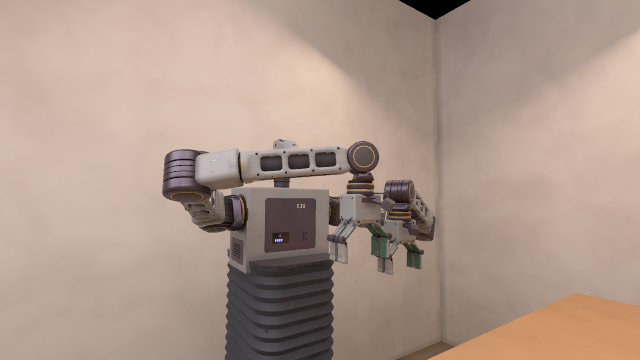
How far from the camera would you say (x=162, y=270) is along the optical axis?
4.915ft

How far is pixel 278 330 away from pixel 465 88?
2475 millimetres

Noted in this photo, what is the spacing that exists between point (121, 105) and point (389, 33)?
6.710 feet

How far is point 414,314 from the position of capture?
2502 mm

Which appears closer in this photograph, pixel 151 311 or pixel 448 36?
pixel 151 311

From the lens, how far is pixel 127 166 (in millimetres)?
1438

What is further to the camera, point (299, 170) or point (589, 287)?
point (589, 287)

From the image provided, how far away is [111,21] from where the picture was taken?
1.43m

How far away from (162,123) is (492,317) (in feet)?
8.65

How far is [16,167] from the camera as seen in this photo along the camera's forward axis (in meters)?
1.23

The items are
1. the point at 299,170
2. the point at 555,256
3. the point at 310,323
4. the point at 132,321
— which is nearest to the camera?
the point at 299,170

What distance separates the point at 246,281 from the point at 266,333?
0.19m

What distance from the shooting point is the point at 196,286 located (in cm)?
158.1

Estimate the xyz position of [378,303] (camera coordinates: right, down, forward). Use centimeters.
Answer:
(44.3, 93.5, 228.6)

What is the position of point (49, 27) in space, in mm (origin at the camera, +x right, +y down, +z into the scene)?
(-1169, -659, 1305)

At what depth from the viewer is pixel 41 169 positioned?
126.8cm

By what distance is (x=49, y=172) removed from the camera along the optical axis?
1282mm

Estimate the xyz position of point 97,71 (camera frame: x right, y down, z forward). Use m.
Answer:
(-1.025, -0.500, 1.391)

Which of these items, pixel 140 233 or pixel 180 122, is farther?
pixel 180 122

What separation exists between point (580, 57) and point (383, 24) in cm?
135.8

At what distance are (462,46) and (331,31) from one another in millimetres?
1247

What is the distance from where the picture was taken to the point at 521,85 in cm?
222.1

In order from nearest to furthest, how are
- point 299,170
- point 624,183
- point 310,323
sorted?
point 299,170 → point 310,323 → point 624,183
